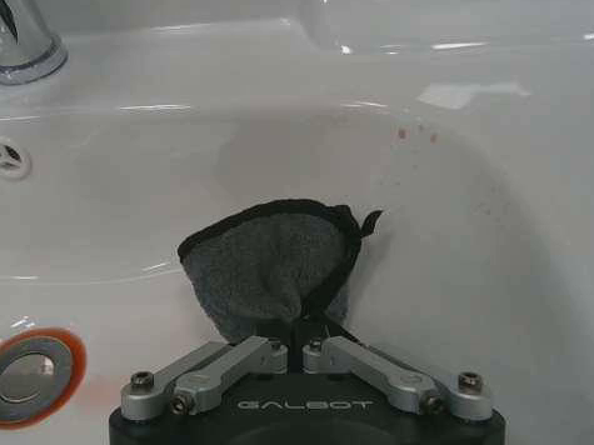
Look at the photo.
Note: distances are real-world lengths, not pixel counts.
* **Euclidean the point at <134, 355>–the point at <394, 91>:** 21.8 centimeters.
* **lens-to-point at <231, 166> distance:** 28.1 centimeters.
* **depth offset the point at <33, 294> relative to the point at <394, 91>:** 4.7 centimeters.
* **the point at <80, 223> distance from the point at <70, 389>:** 10.3 centimeters.
* **the point at <134, 355> distance to camera:** 29.3 centimeters.
* **range to the point at <8, 345>:** 30.6 centimeters.
* **the point at <80, 223> distance from lens:** 30.4 centimeters.
